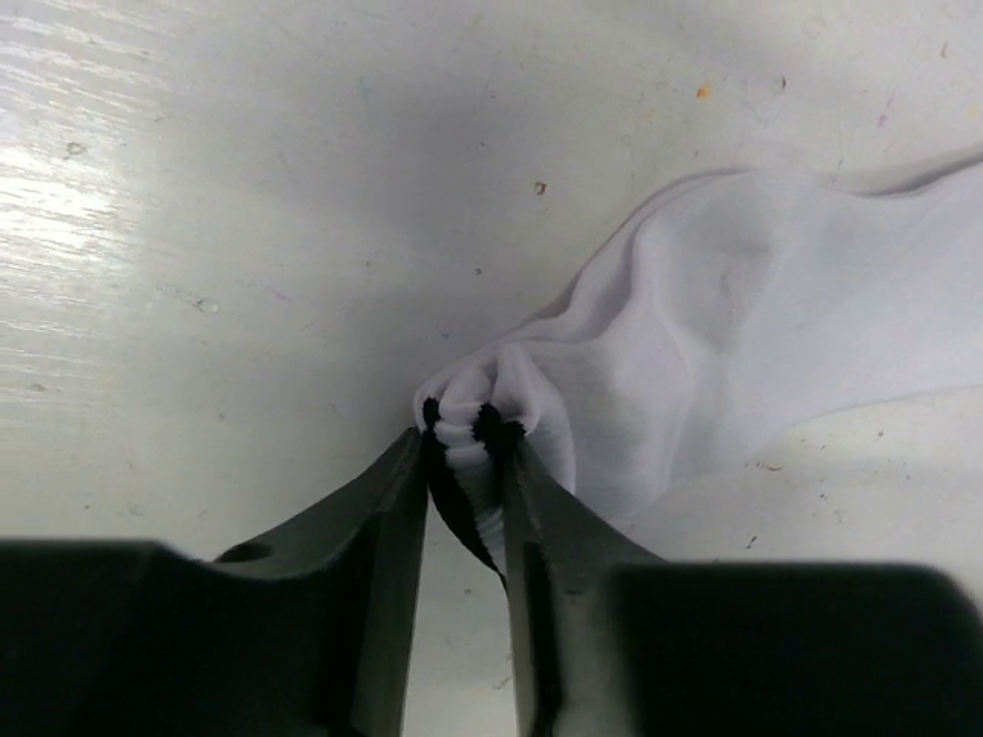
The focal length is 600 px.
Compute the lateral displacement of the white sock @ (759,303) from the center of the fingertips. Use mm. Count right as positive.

83

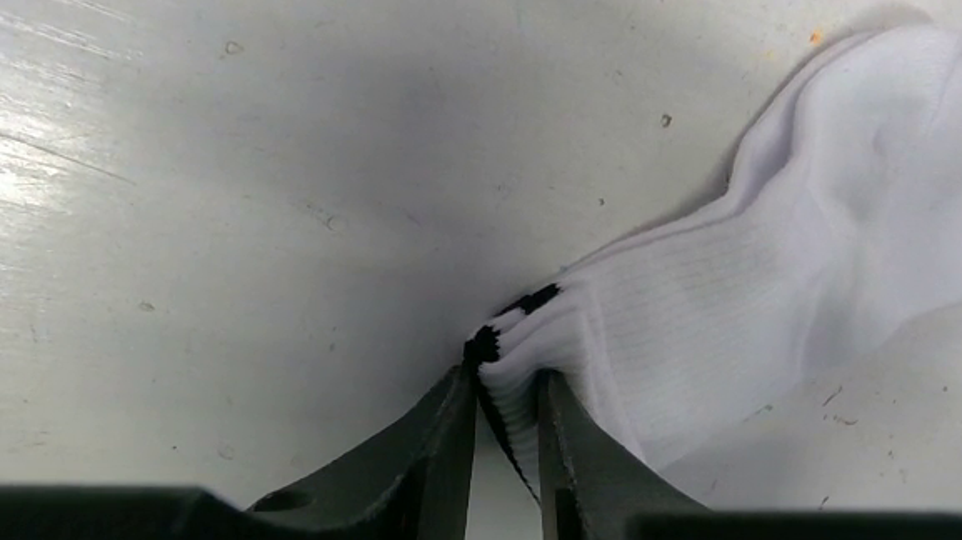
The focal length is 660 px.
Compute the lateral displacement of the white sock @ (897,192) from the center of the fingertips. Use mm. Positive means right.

108

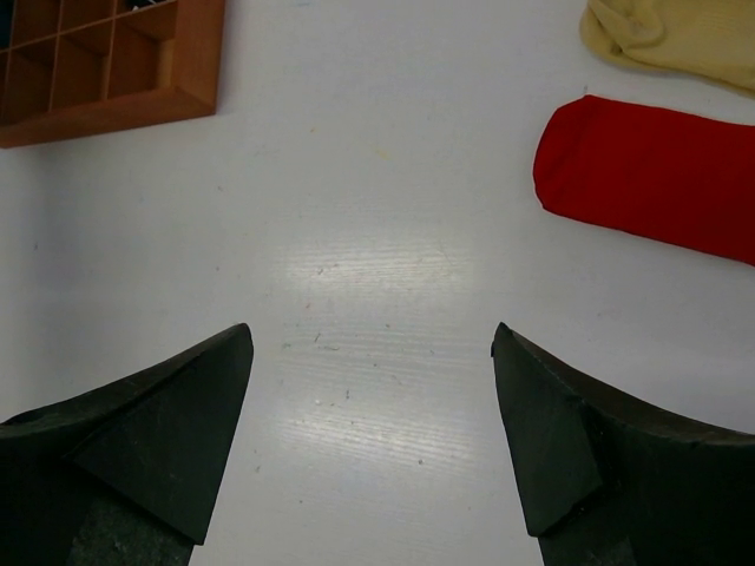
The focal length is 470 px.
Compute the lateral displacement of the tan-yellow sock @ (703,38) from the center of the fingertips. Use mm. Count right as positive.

194

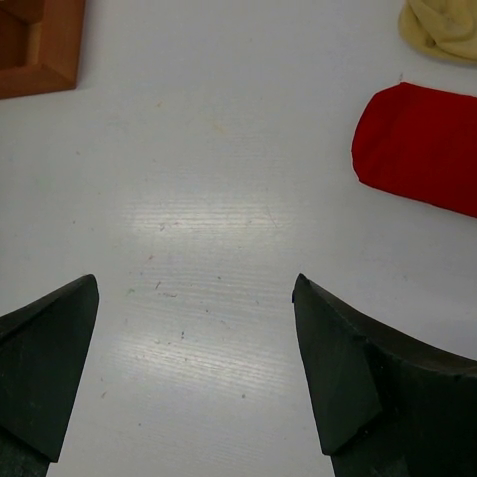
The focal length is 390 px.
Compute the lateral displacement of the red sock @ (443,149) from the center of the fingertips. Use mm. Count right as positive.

171

